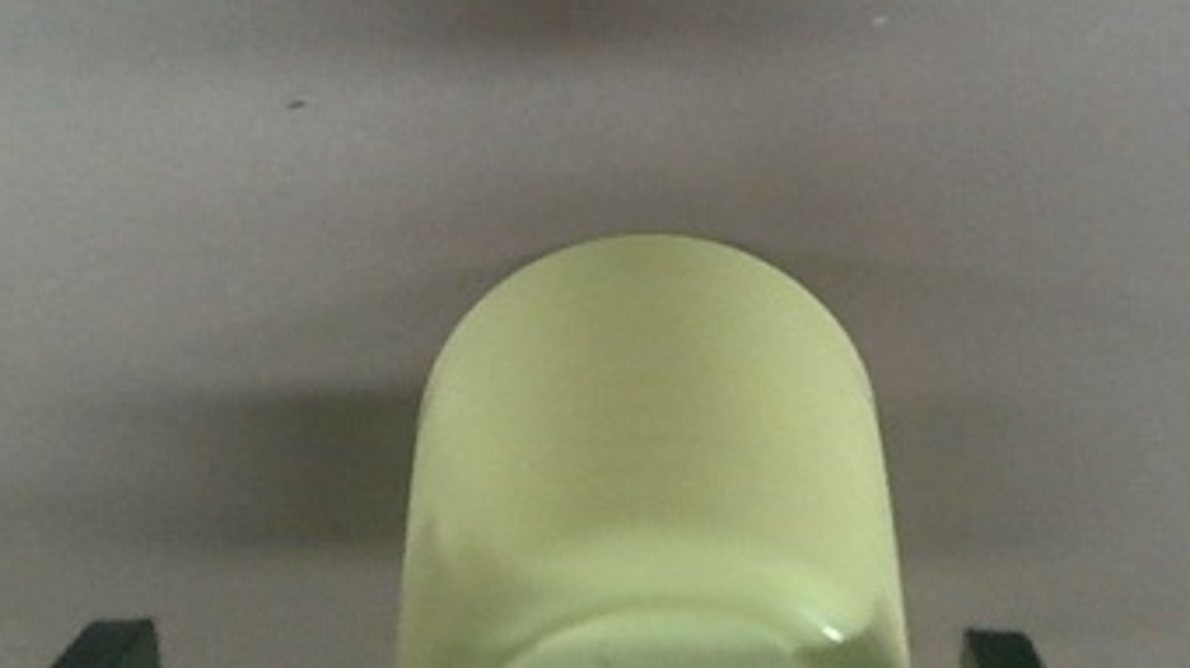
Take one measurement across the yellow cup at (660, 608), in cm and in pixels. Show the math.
Actual size ≈ 5.5 cm
Endpoints: (404, 608), (901, 608)
Size in the image = 901 − 404 = 497 px
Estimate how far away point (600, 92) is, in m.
0.21
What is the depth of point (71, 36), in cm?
20.5
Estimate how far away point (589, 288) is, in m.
0.20
